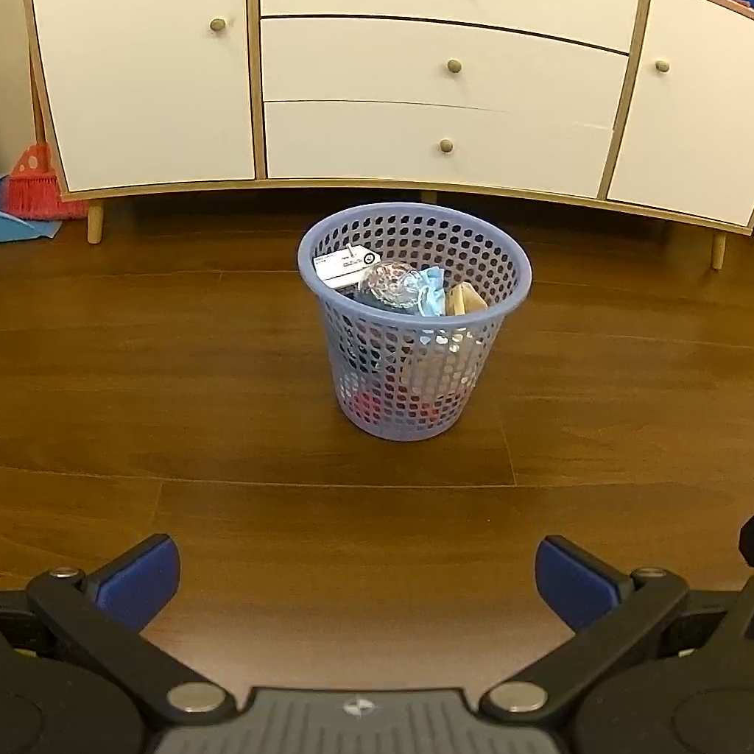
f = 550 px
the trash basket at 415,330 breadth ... 0.215 m
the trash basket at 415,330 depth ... 0.491 m
